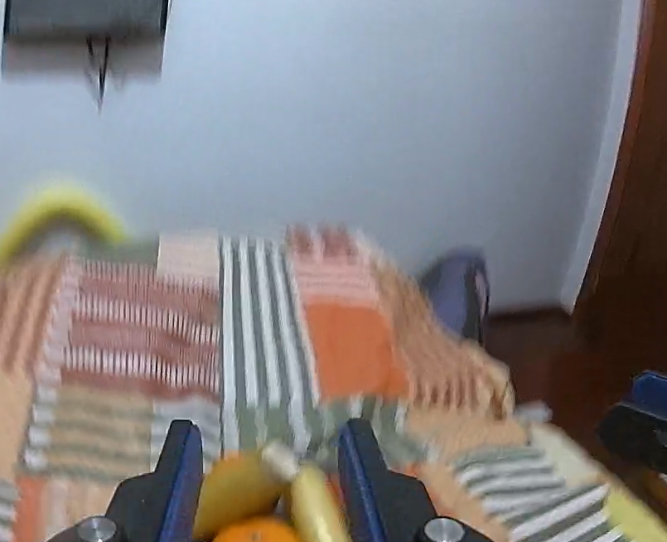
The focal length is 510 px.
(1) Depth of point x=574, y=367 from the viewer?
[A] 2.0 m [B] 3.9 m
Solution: [A] 2.0 m
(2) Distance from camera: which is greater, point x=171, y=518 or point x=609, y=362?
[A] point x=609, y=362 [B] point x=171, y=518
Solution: [A] point x=609, y=362
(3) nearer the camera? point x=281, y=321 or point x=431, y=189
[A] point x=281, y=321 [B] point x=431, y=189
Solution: [A] point x=281, y=321
